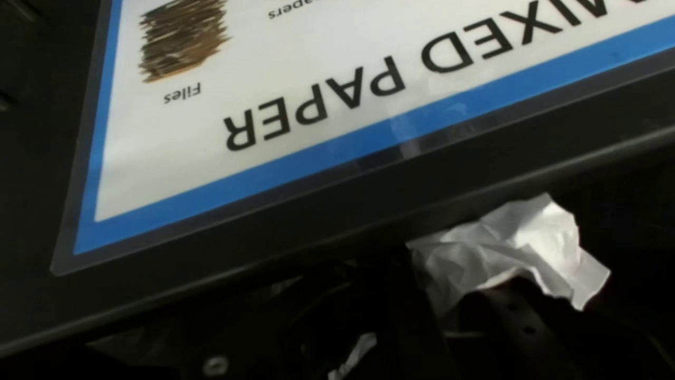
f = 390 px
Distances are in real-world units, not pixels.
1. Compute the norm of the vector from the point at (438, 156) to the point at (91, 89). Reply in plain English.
The point at (438, 156) and the point at (91, 89) sit about 16.3 centimeters from each other.
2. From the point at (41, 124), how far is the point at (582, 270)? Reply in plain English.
Measured in 3D, the distance from the point at (41, 124) to the point at (582, 270) is 22.6 centimeters.
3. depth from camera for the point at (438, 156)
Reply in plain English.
From the viewpoint of this photo, the point at (438, 156) is 11.7 centimeters away.
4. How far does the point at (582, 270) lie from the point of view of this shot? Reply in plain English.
Looking through the camera, the point at (582, 270) is about 11.7 centimeters away.
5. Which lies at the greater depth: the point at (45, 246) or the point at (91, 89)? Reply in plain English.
Between the point at (45, 246) and the point at (91, 89), the one lying at greater depth is the point at (91, 89).
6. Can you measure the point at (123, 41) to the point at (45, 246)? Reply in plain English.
The distance separating the point at (123, 41) and the point at (45, 246) is roughly 10.8 centimeters.
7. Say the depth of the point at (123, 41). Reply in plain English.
Relative to the camera, the point at (123, 41) sits at a depth of 19.3 centimeters.
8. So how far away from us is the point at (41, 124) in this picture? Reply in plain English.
Measured from the camera, the point at (41, 124) is 17.8 centimeters away.
